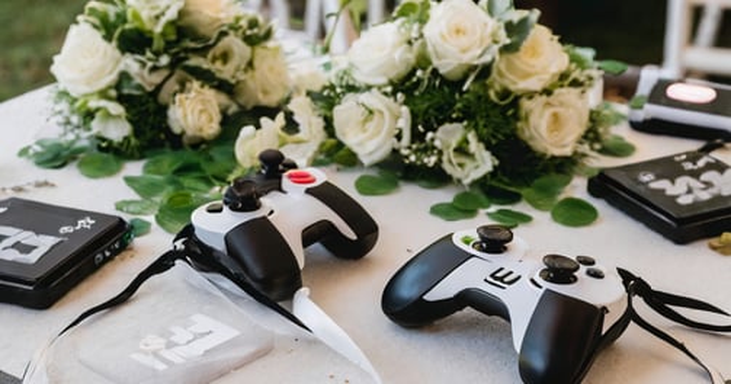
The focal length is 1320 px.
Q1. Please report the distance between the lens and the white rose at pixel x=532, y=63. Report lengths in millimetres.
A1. It's roughly 1067 millimetres from the lens.

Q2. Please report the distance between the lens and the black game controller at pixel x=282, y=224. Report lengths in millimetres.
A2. It's roughly 924 millimetres from the lens.

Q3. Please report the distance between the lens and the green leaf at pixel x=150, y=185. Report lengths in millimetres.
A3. It's roughly 1088 millimetres from the lens.

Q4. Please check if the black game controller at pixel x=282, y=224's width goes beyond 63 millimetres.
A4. yes

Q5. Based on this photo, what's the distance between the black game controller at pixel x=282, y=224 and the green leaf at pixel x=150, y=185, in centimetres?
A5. Looks like 20.5 centimetres.

